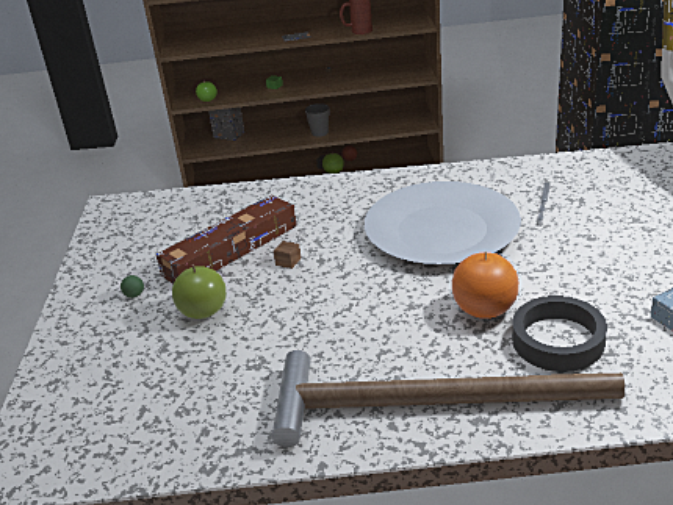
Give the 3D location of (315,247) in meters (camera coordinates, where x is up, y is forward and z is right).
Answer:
(0.006, 1.093, -0.027)

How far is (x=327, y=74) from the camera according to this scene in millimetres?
2916

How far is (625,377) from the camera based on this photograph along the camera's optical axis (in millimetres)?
842

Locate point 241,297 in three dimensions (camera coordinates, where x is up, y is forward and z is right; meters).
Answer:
(-0.054, 1.018, -0.112)

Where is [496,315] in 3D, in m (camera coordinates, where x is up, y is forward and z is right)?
(-0.068, 0.920, 0.175)

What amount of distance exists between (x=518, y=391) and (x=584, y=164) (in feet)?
1.668

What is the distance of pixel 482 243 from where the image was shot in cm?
105.4

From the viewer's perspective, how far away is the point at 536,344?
2.822 ft

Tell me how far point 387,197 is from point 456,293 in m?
0.261

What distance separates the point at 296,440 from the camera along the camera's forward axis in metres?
0.804

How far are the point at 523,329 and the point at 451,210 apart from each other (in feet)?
0.941

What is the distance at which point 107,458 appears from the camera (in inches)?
32.38

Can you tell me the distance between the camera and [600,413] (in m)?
0.805

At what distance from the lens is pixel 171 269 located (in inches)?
40.86

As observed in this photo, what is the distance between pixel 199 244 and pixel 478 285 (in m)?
0.359

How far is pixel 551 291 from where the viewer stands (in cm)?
97.0
